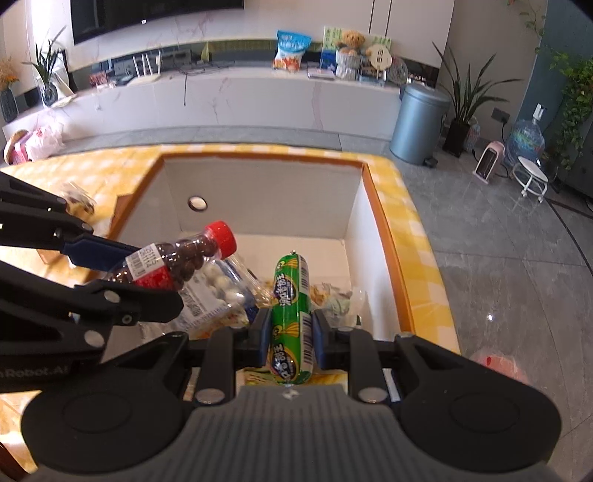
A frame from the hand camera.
**Question:** Camera distance of the bottle at column 174, row 263? Answer in a sentence.
**Answer:** The bottle at column 174, row 263 sits 0.138 m from the camera.

**Question:** depth from camera for the box at column 385, row 237
Answer in a sentence.
**Answer:** The camera's distance to the box at column 385, row 237 comes out to 0.199 m.

**Question:** i need the depth for the green sausage stick at column 291, row 315
Answer in a sentence.
**Answer:** The distance between the lens and the green sausage stick at column 291, row 315 is 0.133 m.

**Question:** For this image, determine the depth of the point at column 231, row 52. Answer in a sentence.
**Answer:** The camera is separated from the point at column 231, row 52 by 1.304 m.

**Question:** Between the bottle at column 174, row 263 and the box at column 385, row 237, how far is it? Answer in a sentence.
**Answer:** From the box at column 385, row 237 to the bottle at column 174, row 263 it is 0.145 m.

**Question:** Depth of the grey bin at column 417, row 122 from the viewer? Answer in a sentence.
**Answer:** Measured from the camera, the grey bin at column 417, row 122 is 1.142 m away.

**Question:** Give me the depth of the point at column 462, row 346. Answer in a sentence.
**Answer:** The range from the camera to the point at column 462, row 346 is 0.664 m.

**Question:** Looking at this photo, what's the depth of the point at column 149, row 233? Answer in a sentence.
**Answer:** The point at column 149, row 233 has a depth from the camera of 0.240 m.

